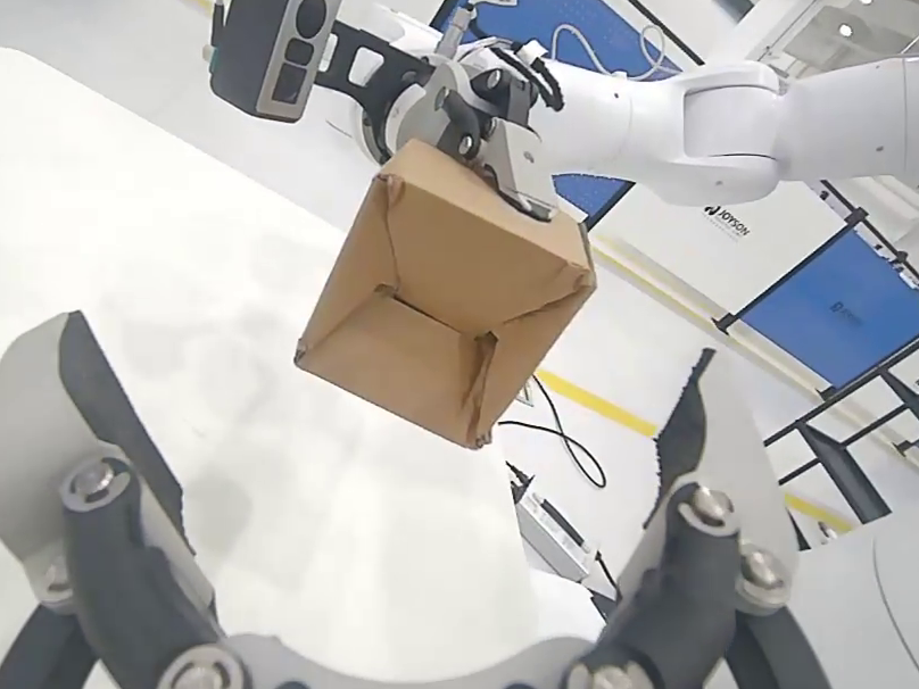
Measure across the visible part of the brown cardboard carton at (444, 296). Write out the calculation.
Real span: about 7.7 cm
Opposite edges: (342, 245), (550, 349)
Apparent span = sqrt((550 - 342)^2 + (349 - 245)^2) = 233 px
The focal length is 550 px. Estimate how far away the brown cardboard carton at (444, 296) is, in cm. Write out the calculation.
Distance = focal length * real span / apparent span = 550 * 7.7 / 233 = 18.2 cm
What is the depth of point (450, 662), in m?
0.362
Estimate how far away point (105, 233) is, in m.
0.431
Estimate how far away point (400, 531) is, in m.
0.413
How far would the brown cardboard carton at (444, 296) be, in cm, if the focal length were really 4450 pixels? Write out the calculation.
Distance = focal length * real span / apparent span = 4450 * 7.7 / 233 = 147.1 cm
